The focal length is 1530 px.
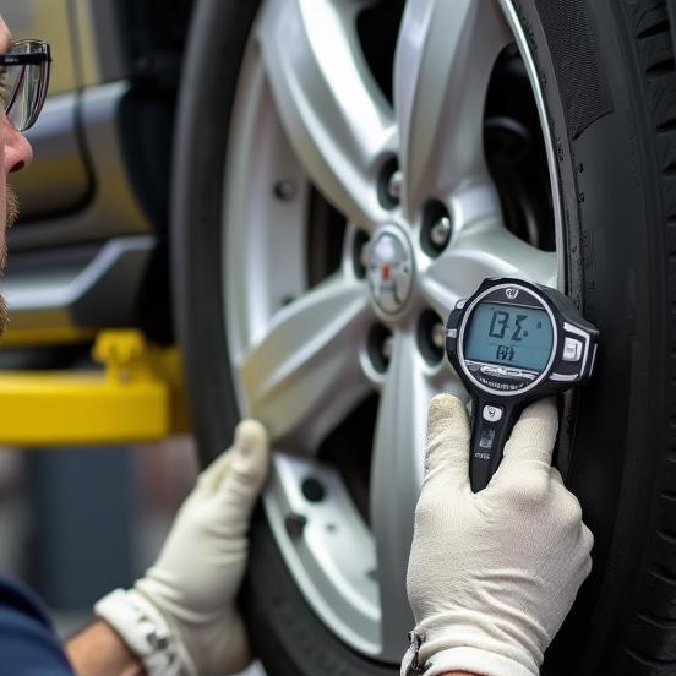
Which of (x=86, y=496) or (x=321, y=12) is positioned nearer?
(x=321, y=12)

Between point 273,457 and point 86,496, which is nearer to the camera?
point 273,457

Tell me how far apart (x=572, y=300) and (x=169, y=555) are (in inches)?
24.3

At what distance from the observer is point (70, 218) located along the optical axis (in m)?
1.72

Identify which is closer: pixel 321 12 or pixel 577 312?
pixel 577 312

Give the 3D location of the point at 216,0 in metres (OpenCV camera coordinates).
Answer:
(-0.12, -0.32, 1.46)

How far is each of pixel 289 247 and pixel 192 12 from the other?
0.27m

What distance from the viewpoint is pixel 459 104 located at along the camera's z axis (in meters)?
1.15

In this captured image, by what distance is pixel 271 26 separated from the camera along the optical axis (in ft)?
4.57

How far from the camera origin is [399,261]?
1.22 metres

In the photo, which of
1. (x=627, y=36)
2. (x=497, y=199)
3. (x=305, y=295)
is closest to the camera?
(x=627, y=36)

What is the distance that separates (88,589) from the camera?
20.9 ft

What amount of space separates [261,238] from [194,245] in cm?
8

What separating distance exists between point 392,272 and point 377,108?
0.16 metres

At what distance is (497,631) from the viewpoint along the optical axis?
3.31 feet

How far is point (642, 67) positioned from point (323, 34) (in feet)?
1.53

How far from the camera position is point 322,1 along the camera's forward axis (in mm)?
1363

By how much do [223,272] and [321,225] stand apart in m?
0.11

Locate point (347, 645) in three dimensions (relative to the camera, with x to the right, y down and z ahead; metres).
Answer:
(0.01, 0.27, 1.34)

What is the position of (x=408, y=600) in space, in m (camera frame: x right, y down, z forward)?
(0.06, 0.20, 1.20)

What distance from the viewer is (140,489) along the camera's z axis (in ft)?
29.6

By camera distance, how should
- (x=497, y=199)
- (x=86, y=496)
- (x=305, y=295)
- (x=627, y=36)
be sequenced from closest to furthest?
(x=627, y=36) < (x=497, y=199) < (x=305, y=295) < (x=86, y=496)

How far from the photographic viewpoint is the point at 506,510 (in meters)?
1.01
